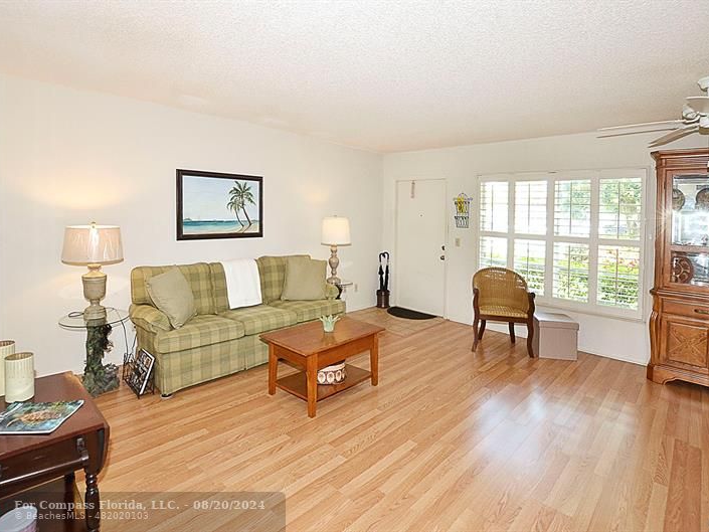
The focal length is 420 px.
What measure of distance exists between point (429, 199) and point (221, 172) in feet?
9.92

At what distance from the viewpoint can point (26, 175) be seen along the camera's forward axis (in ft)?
11.3

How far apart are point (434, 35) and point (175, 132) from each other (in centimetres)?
297

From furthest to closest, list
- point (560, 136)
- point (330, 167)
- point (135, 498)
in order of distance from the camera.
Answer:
point (330, 167)
point (560, 136)
point (135, 498)

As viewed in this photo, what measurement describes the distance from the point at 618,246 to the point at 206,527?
460cm

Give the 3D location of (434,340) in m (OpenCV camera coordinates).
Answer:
(0.98, 0.90, 5.15)

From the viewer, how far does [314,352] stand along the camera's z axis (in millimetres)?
3150

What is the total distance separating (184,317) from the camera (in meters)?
3.70

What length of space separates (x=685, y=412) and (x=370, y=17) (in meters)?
3.66

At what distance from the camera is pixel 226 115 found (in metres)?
4.47

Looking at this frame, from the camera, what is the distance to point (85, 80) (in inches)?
134

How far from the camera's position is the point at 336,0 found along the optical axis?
198cm

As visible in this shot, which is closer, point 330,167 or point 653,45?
point 653,45

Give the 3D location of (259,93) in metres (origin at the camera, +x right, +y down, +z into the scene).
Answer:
(-0.78, -1.43, 3.52)

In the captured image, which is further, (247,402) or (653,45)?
(247,402)

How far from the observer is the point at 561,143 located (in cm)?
490

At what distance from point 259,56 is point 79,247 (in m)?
1.98

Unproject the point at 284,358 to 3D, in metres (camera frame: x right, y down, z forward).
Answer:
(-0.56, 0.74, 3.41)

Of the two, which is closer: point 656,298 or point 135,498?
point 135,498

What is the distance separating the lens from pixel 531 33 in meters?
2.27

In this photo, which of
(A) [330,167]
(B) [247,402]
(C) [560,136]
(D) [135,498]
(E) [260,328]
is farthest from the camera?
(A) [330,167]

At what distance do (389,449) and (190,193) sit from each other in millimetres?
3214

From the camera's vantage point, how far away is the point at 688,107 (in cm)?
258
